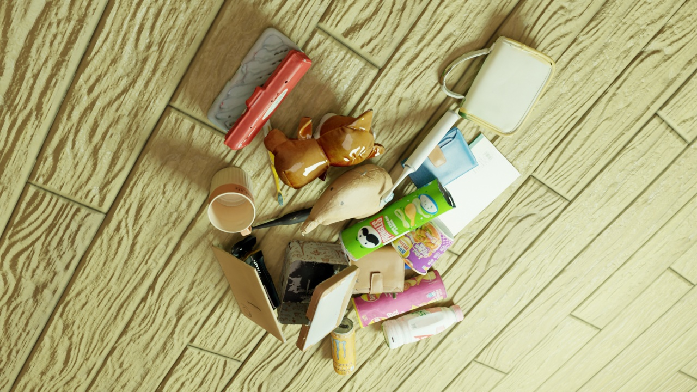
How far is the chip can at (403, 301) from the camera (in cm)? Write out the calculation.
Edge pixels: (356, 313), (443, 282)
True size parallel to the image plane ≈ 21.2 cm
Apparent size = √((443 − 356)² + (313 − 282)²) = 92 px
Focal length ≈ 500 px
Depth = focal length × true size ÷ apparent size = 500 × 21.2 ÷ 92 = 115.2 cm
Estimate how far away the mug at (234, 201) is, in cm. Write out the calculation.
Edge pixels: (232, 166), (232, 233)
True size parallel to the image plane ≈ 12.3 cm
Apparent size = 233 − 166 = 67 px
Depth = focal length × true size ÷ apparent size = 500 × 12.3 ÷ 67 = 91.8 cm
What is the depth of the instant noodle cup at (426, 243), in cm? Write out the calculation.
Edge pixels: (403, 261), (451, 232)
True size parallel to the image plane ≈ 11.7 cm
Apparent size = √((451 − 403)² + (261 − 232)²) = 56 px
Depth = focal length × true size ÷ apparent size = 500 × 11.7 ÷ 56 = 104.5 cm
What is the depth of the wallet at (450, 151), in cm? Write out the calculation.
Edge pixels: (411, 180), (468, 144)
True size parallel to the image plane ≈ 13.5 cm
Apparent size = √((468 − 411)² + (180 − 144)²) = 67 px
Depth = focal length × true size ÷ apparent size = 500 × 13.5 ÷ 67 = 100.7 cm
